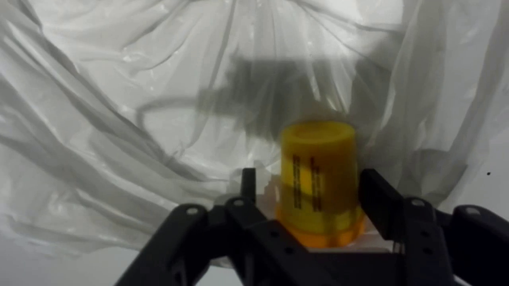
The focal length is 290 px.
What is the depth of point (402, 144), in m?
0.148
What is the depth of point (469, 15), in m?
0.109
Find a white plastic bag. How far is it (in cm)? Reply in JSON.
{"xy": [156, 88], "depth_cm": 17.1}
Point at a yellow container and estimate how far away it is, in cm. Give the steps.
Location: (319, 211)
Opposite edges: (282, 184), (357, 184)
Size in the image = 357 − 282 = 75 px
Actual size ≈ 3.7 cm
Depth = focal length × actual size ÷ size in the image = 290 × 3.7 ÷ 75 = 14.3 cm
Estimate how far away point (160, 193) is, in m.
0.194
